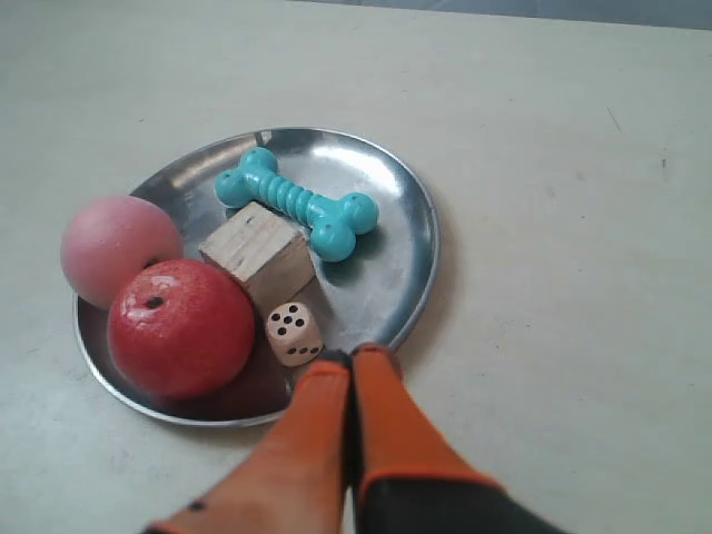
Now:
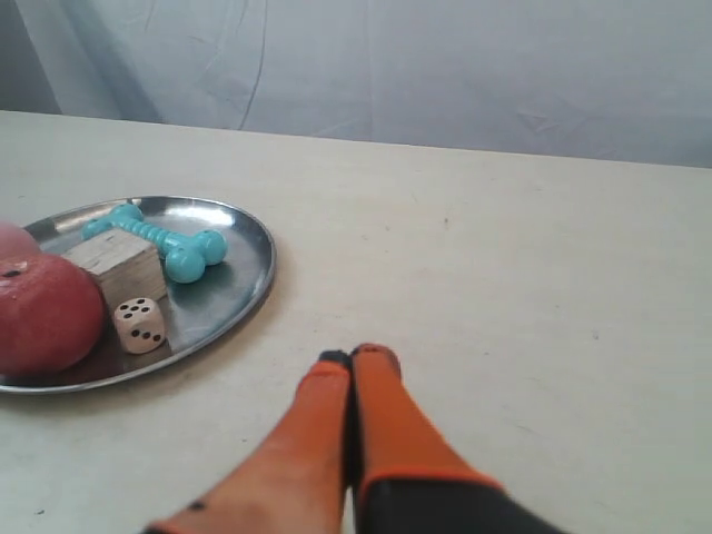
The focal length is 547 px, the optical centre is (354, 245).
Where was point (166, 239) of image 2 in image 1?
[309, 204]
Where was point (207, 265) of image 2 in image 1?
[357, 236]
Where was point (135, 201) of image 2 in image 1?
[265, 137]
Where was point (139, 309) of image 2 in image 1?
[293, 322]
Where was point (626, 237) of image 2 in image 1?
out of view
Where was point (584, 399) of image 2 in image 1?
out of view
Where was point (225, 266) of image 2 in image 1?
[378, 233]
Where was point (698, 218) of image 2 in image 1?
out of view
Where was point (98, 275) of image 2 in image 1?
[244, 281]
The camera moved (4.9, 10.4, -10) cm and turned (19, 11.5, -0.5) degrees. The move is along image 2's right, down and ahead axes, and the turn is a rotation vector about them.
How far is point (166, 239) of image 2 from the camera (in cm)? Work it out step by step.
Same point in image 1: (309, 204)
Lens distortion: small
Without the rotation = (309, 204) rotated by (-19, -11.5, 0.5) degrees = (190, 390)
Shift in y = 390 - 239 = 151 px
Pixels from centre = 390 - 245 = 145 px
Depth = (focal length · move down - pixels from centre · move ahead) / shift = (547 · 10.4 - 145 · (-10)) / 151 = (5688.8 - (-1450)) / 151 = 7138.8 / 151 = 47.3 cm
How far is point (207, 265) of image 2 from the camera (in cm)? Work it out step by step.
Same point in image 1: (357, 236)
Lens distortion: small
Without the rotation = (357, 236) rotated by (-19, -11.5, 0.5) degrees = (241, 425)
Shift in y = 425 - 265 = 160 px
Pixels from centre = 425 - 245 = 180 px
Depth = (focal length · move down - pixels from centre · move ahead) / shift = (547 · 10.4 - 180 · (-10)) / 160 = (5688.8 - (-1800)) / 160 = 7488.8 / 160 = 46.8 cm
